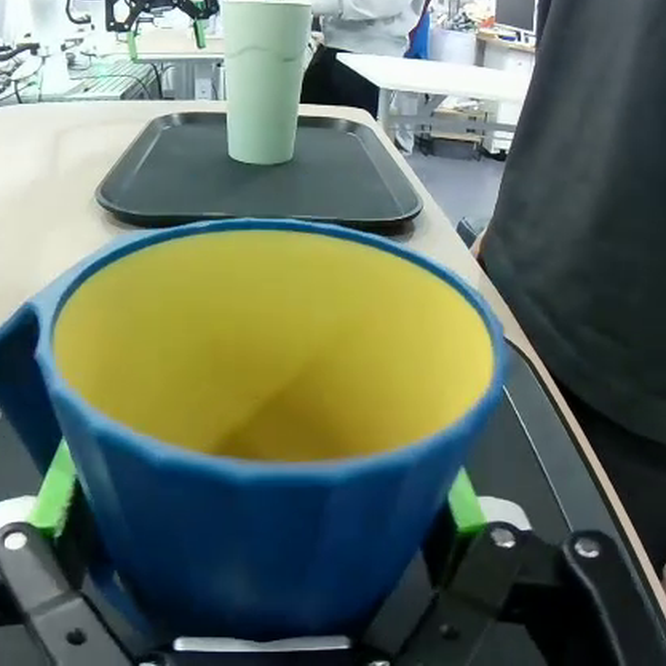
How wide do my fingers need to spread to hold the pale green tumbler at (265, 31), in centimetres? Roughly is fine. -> Roughly 7 centimetres.
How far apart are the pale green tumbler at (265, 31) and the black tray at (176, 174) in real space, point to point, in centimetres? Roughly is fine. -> Roughly 16 centimetres.
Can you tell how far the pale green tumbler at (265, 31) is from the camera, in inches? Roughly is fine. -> Roughly 19 inches.
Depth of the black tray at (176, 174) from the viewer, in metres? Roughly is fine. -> Roughly 0.53 metres.
